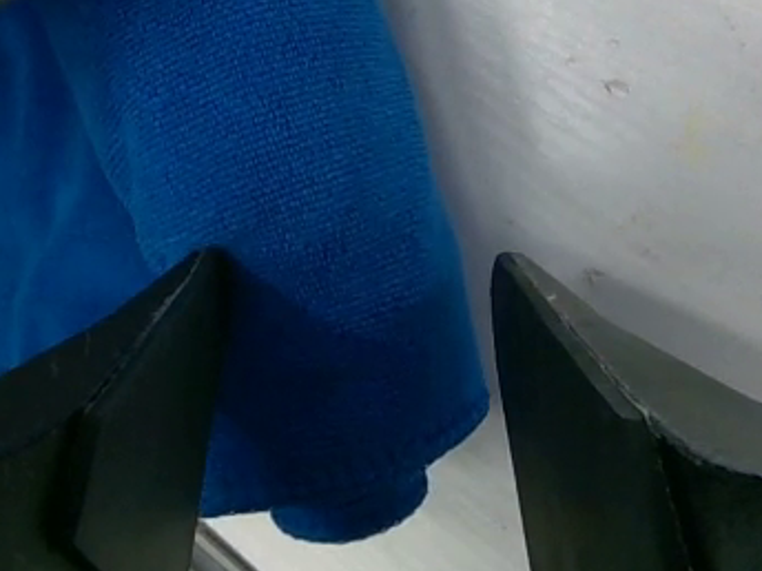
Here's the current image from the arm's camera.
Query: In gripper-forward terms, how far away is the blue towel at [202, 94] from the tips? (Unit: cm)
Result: 2.0 cm
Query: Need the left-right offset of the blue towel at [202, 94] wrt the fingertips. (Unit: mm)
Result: 26 mm left
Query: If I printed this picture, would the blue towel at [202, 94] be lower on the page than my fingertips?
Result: no
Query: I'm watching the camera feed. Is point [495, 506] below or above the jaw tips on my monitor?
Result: below
